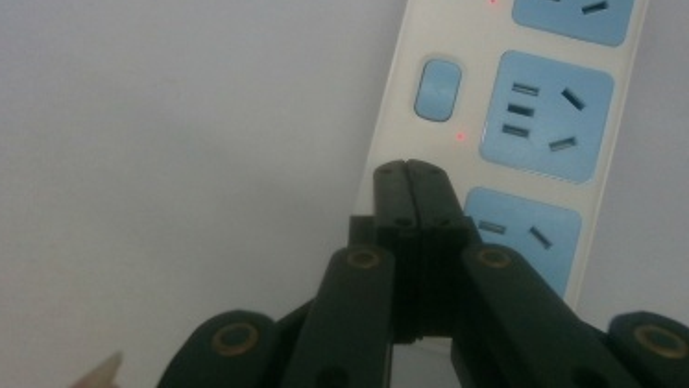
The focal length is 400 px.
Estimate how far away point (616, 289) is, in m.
0.146
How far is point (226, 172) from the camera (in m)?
0.152
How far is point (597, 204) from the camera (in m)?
0.118
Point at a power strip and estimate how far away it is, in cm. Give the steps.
Location: (536, 84)
Endpoints: (391, 72), (617, 126)
Apparent size = sqrt((617 - 391)^2 + (126 - 72)^2) = 232 px
Actual size ≈ 6.9 cm
Distance = focal length * actual size / apparent size = 400 * 6.9 / 232 = 11.9 cm
